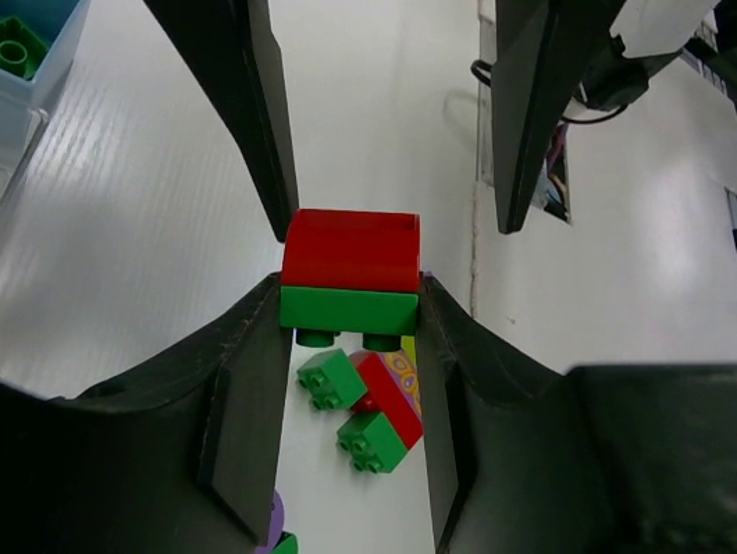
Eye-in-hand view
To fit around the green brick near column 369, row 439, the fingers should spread 32 mm.
